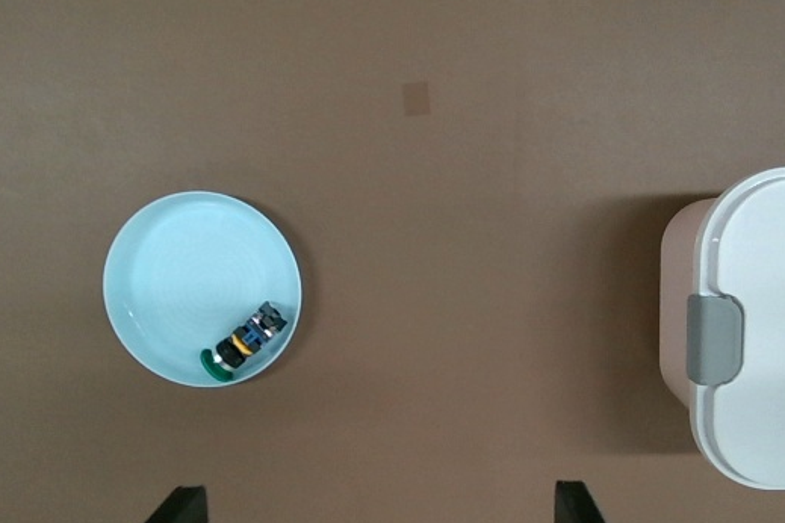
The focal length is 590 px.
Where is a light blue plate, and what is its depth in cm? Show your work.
Position in the image: (197, 259)
Edges: (103, 289), (300, 289)
Span in pixels = 300 - 103 = 197 px
Physical span ~ 18.6 cm
Distance = focal length * physical span / span in pixels = 590 * 18.6 / 197 = 55.7 cm
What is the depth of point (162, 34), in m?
0.536
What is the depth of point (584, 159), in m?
0.548
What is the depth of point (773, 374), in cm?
41.4
